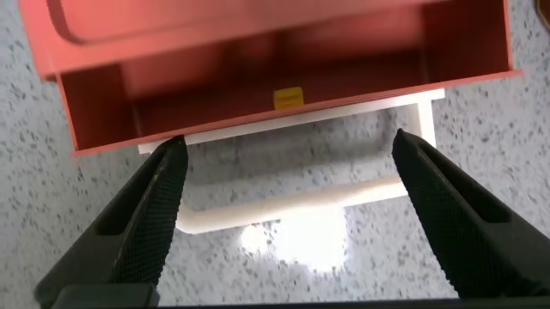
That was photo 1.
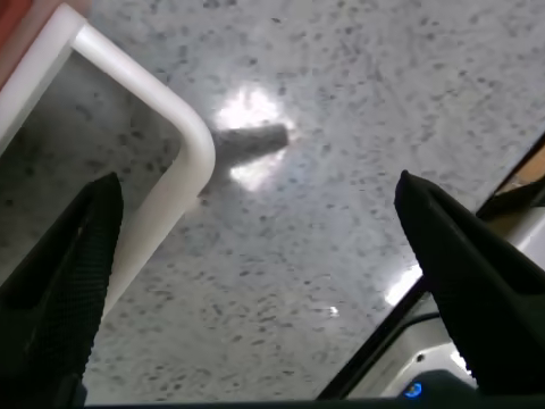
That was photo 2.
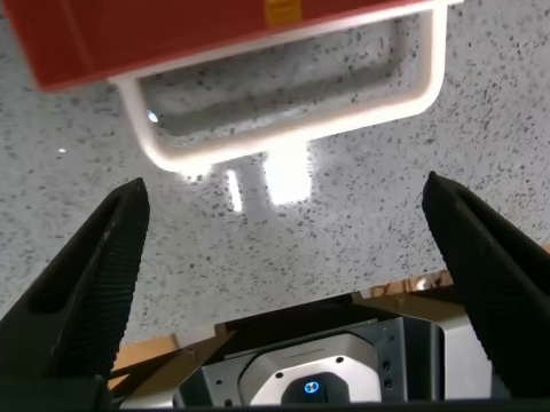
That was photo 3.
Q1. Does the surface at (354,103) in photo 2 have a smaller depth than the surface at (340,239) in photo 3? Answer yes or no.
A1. yes

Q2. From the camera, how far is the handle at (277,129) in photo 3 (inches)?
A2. 7.2 inches

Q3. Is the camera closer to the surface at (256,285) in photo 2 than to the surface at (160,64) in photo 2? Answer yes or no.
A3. no

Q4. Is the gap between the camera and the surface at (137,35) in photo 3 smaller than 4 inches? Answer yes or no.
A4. no

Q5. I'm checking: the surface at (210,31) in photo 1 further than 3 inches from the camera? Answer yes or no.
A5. yes

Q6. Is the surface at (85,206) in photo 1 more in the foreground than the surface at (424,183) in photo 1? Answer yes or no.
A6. no

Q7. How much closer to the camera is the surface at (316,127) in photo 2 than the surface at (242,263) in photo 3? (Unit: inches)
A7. 3.6 inches

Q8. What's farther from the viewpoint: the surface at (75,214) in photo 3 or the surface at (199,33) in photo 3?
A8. the surface at (75,214) in photo 3

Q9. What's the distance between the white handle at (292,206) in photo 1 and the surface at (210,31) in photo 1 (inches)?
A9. 4.2 inches

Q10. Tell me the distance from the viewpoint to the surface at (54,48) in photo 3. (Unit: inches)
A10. 5.6 inches

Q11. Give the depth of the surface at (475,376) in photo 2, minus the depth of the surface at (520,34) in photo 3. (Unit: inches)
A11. -5.0 inches

